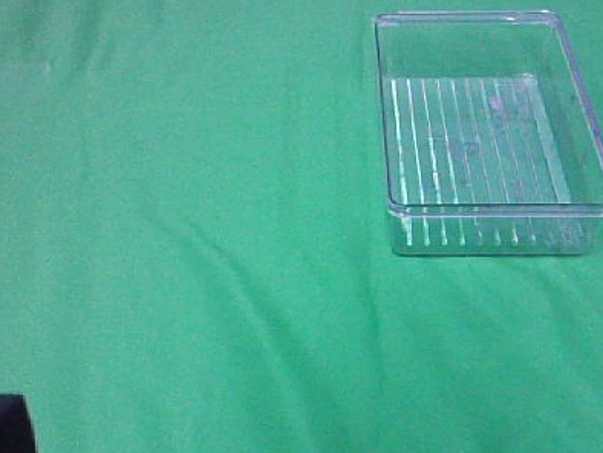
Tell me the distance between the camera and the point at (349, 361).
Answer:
I'd say 16.2 inches.
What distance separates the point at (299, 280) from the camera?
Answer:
Roughly 17.7 inches from the viewpoint.
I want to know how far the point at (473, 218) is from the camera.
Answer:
Close to 17.8 inches.
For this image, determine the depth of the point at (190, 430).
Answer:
Maybe 15.2 inches.
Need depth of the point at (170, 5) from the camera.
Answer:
Looks like 25.3 inches.
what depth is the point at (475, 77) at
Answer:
22.5 inches.
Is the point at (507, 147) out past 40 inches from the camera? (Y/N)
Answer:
N.
